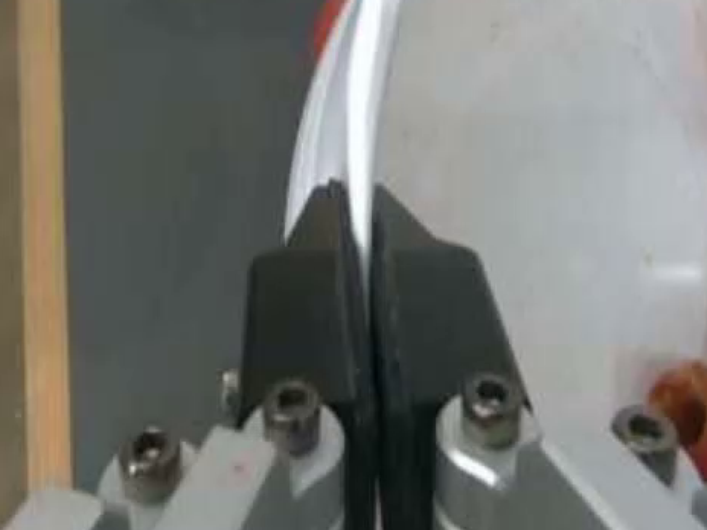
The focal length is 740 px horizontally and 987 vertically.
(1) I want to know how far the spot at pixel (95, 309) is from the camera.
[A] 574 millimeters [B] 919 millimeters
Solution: A
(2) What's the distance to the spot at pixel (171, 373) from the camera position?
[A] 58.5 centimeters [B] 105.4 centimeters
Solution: A
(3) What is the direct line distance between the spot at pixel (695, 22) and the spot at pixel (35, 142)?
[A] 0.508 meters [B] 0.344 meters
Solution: A
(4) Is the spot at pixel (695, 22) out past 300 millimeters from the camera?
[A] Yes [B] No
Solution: B
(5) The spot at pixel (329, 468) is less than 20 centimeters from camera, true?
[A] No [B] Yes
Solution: B
